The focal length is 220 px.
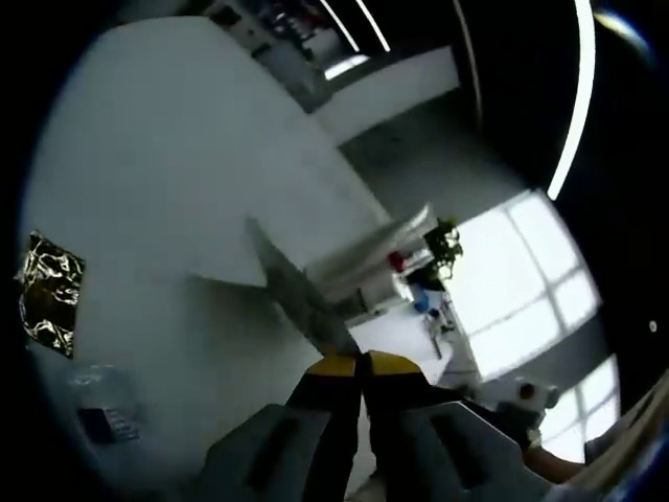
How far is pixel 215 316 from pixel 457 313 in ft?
7.813

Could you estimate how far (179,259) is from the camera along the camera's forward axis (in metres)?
0.137

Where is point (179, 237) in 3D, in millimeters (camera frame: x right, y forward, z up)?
(-150, 143, 16)

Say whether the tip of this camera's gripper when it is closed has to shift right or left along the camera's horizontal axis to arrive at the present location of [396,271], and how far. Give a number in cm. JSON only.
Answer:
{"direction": "right", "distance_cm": 5.1}

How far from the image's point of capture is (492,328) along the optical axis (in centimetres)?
190.5

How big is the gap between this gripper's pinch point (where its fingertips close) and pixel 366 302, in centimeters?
9.7

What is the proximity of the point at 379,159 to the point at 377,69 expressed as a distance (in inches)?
52.46

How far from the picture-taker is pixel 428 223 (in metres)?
0.220

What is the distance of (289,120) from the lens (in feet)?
1.839

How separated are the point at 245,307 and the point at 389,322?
0.412 meters

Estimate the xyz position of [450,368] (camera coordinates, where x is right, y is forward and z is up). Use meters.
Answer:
(0.950, 1.899, -1.127)

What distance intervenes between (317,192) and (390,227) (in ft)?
1.129

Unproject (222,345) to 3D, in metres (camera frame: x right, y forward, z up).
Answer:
(-0.104, 0.140, -0.069)

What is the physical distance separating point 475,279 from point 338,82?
277.2cm

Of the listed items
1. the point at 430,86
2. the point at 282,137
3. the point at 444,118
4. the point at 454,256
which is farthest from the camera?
the point at 444,118

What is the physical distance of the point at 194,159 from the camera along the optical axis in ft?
0.608

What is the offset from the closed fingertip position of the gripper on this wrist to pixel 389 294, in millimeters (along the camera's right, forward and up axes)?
(36, 92, 14)

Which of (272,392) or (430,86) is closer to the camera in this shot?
(272,392)

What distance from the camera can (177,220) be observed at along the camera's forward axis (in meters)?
0.146

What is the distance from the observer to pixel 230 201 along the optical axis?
224 millimetres

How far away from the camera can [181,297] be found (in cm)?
12.6

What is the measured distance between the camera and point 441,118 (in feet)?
8.903

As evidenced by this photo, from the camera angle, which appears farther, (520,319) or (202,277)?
(520,319)

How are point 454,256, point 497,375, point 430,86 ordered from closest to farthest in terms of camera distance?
point 454,256 → point 497,375 → point 430,86

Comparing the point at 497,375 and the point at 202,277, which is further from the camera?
the point at 497,375

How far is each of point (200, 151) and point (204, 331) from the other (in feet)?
0.690

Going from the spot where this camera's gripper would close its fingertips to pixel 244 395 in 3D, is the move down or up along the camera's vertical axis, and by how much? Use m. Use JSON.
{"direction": "down", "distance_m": 0.059}
